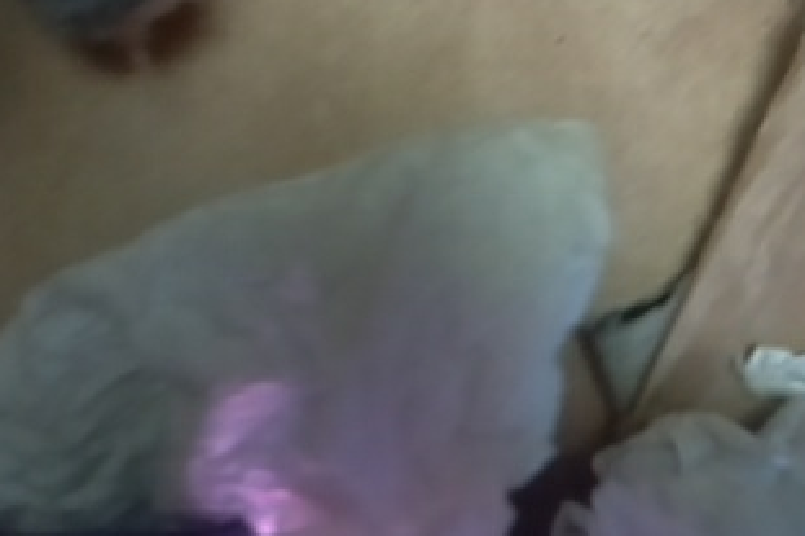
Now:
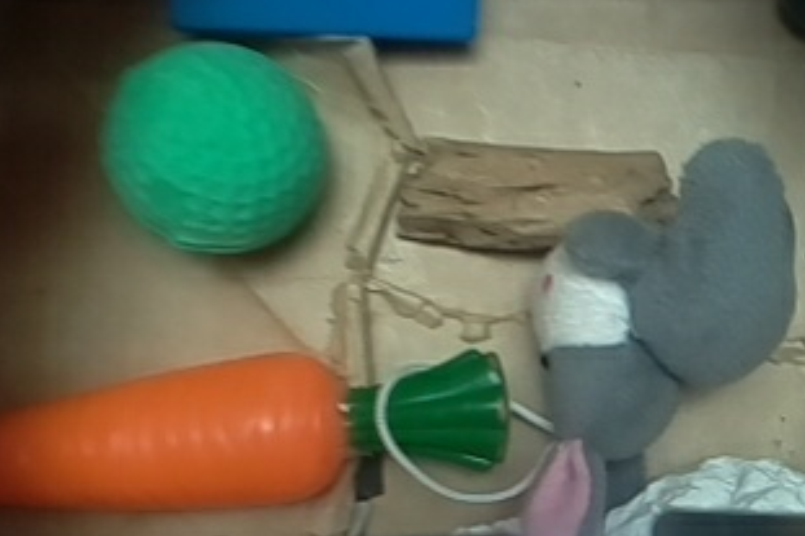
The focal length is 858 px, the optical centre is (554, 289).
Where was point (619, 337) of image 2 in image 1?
out of view
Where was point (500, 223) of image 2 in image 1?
out of view
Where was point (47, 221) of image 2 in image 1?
out of view
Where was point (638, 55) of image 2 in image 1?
out of view
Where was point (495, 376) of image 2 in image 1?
out of view
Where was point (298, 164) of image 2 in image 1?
out of view
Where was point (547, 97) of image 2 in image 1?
out of view
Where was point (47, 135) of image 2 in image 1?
out of view
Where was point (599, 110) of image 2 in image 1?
out of view
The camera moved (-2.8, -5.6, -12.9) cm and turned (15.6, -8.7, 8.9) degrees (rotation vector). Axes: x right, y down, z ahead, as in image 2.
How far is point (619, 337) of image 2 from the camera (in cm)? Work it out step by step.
In image 1: out of view, so can't triangulate
Estimated depth ≈ 15.5 cm
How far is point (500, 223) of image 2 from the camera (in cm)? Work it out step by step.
In image 1: out of view, so can't triangulate
Estimated depth ≈ 17.8 cm
